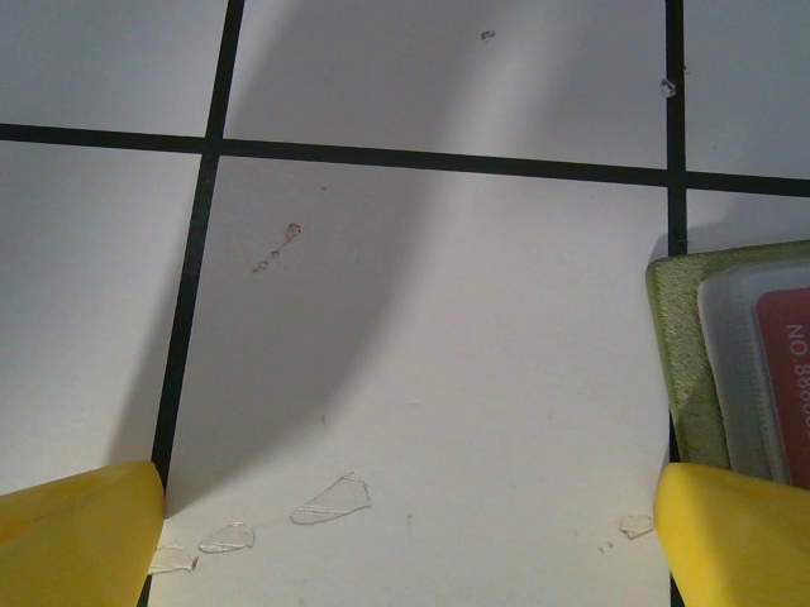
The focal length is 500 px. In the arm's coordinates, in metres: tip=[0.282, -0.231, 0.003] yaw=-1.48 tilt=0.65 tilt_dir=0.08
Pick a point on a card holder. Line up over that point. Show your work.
Card holder: at (749, 367)
Where the gripper would land: (410, 487)
Offset right in the picture ≈ 0.063 m
Offset up in the picture ≈ 0.022 m
Picture right, in the arm's axes = (cos(yaw), sin(yaw)) = (cos(-1.48), sin(-1.48)) = (0.091, -0.996)
Picture up, in the arm's axes = (-sin(yaw), cos(yaw)) = (0.996, 0.091)
Move = offset right × picture right + offset up × picture up = 0.063 × (0.091, -0.996) + 0.022 × (0.996, 0.091) = (0.028, -0.061) m
Target = tip + move = (0.282, -0.231) + (0.028, -0.061) = (0.310, -0.292) m
Distance to move = √(0.028² + (-0.061)²) = 0.067 m
Already lined up (within 0.02 m)? 0.067 ≥ 0.02, so no
